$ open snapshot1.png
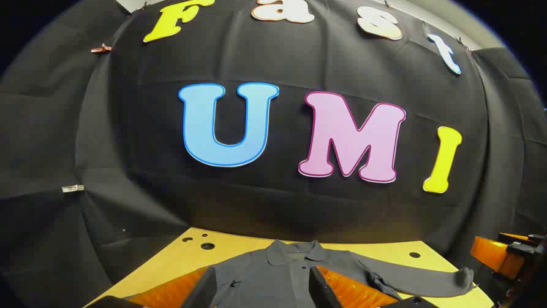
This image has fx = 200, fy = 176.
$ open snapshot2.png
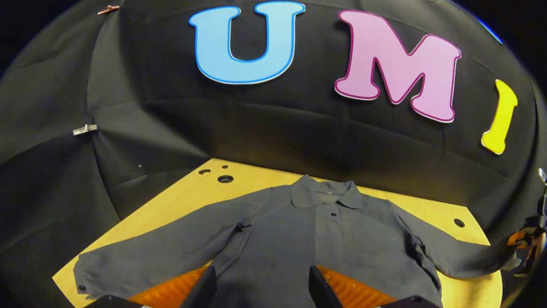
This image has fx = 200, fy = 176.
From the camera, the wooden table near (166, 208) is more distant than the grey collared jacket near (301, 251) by 120mm.
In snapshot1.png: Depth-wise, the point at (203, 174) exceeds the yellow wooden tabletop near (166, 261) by 194mm.
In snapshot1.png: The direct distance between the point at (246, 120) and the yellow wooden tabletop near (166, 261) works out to 580mm.
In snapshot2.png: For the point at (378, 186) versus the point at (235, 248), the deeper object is the point at (378, 186).
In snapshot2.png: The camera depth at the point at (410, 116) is 435mm.
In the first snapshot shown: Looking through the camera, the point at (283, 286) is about 410mm away.
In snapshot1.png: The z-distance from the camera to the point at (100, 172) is 564mm.
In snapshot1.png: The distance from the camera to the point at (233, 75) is 601mm.
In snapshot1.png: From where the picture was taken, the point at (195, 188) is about 676mm away.
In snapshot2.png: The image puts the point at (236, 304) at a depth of 213mm.
